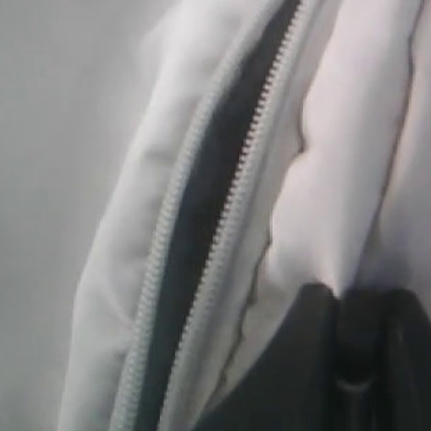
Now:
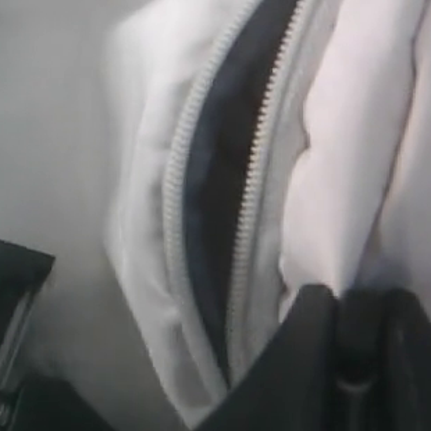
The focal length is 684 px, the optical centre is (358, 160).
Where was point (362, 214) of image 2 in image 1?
[359, 213]
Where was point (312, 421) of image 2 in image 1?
on the gripper
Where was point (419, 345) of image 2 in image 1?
on the gripper
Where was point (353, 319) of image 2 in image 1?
on the gripper
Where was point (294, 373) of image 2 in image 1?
on the gripper
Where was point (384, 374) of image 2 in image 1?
on the gripper
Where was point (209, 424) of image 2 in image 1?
on the gripper
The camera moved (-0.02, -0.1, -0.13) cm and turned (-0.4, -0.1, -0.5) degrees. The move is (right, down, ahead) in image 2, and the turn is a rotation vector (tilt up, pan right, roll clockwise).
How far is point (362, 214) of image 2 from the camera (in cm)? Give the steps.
Match in image 1: (359, 213)
Lens distortion: small
Without the rotation = (359, 213) rotated by (0.4, 0.1, 0.5) degrees = (360, 208)
Parallax in y = 208 − 214 = -6 px, too small to triangulate
Depth by eye ≈ 11.5 cm
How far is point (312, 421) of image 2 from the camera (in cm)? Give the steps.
Match in image 1: it moves with the camera, so can't triangulate
Depth by eye ≈ 7.7 cm
